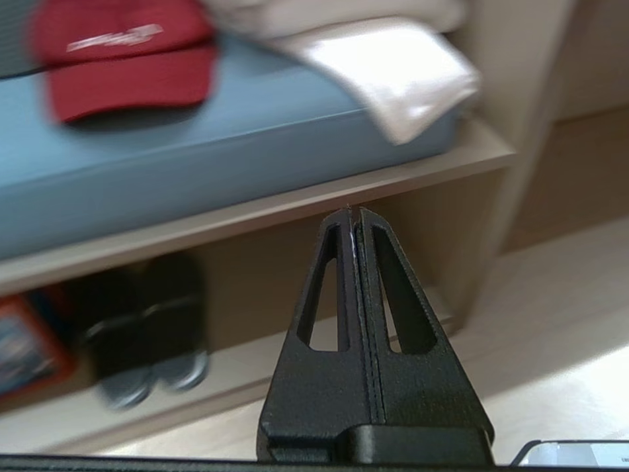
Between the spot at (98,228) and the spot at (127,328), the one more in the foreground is the spot at (98,228).
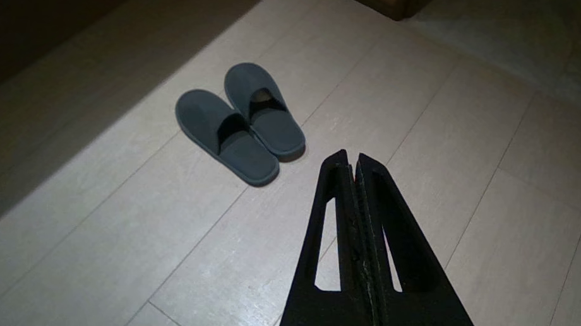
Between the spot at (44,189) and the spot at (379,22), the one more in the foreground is the spot at (44,189).
